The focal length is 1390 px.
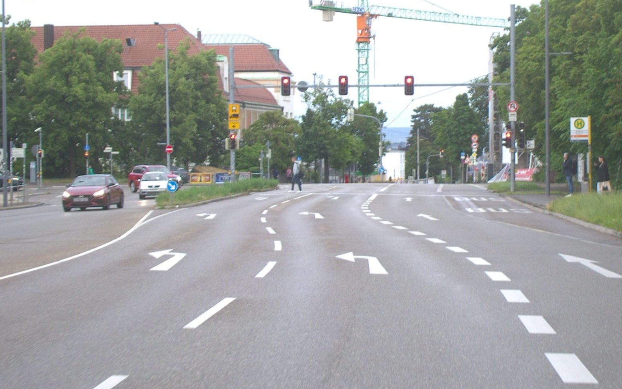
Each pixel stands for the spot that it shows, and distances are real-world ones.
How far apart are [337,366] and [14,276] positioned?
30.6ft

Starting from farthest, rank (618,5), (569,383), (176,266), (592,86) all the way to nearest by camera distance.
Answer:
(592,86) → (618,5) → (176,266) → (569,383)

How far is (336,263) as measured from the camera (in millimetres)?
22141

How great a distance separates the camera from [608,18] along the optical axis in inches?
2689

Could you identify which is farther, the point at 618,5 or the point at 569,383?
the point at 618,5

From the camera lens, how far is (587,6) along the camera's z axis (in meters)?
74.0

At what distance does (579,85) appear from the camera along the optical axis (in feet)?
210

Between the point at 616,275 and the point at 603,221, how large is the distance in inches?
584

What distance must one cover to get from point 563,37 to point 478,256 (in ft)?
164

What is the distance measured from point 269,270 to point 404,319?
19.8 feet

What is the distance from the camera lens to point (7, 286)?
17.6 meters

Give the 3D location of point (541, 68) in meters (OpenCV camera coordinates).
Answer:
(12.48, -6.73, 74.89)

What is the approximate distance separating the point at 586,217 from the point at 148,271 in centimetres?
2177

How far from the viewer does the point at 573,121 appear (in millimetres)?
70335

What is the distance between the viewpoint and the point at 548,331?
1346 cm

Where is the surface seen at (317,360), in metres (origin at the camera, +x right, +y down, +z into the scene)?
(0.05, 1.32, 11.18)

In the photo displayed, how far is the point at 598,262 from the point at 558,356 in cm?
1169

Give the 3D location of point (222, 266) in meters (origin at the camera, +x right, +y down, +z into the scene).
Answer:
(-1.34, 1.08, 21.13)

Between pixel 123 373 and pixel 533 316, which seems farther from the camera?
pixel 533 316

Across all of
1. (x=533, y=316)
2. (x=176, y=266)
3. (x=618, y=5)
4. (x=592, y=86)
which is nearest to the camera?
(x=533, y=316)

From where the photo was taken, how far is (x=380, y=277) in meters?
19.5

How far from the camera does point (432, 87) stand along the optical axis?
74507mm

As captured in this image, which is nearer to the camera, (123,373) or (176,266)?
(123,373)
